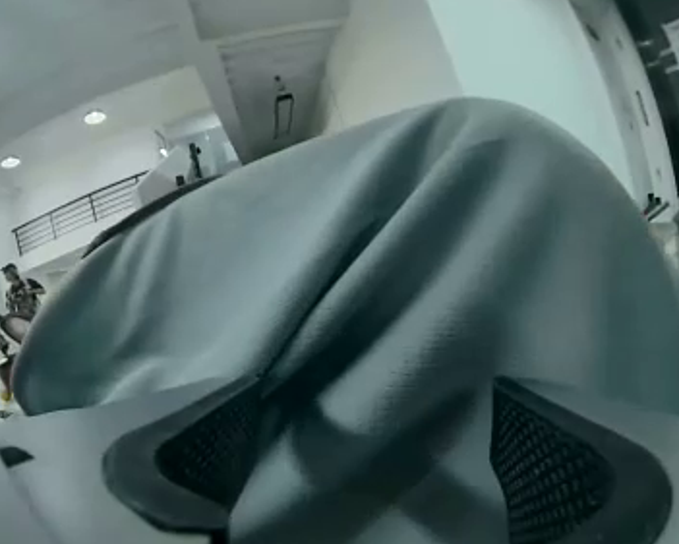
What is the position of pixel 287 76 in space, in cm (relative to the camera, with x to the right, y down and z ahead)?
(-68.0, -235.1, 307.3)

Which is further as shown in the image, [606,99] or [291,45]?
[291,45]

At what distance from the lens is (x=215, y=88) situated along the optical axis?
246.1 centimetres

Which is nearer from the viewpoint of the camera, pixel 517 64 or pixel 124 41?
pixel 517 64

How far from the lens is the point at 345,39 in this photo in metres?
2.210

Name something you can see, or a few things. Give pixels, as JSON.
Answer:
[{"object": "garment", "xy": [389, 380]}]

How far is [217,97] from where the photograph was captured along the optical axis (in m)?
2.670

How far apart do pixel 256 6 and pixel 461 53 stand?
1.739m

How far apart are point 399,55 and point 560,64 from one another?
3.630ft

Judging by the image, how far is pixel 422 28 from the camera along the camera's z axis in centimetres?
125.6

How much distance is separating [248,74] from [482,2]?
2.535 meters

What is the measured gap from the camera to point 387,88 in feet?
6.188

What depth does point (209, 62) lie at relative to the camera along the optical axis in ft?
6.687

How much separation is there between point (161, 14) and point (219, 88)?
1.010 meters

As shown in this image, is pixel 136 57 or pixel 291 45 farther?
pixel 291 45

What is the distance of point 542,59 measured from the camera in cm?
128.9

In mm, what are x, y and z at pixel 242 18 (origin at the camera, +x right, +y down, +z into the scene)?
(-844, -2029, 1823)

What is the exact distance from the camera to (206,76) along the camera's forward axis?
2.207 metres
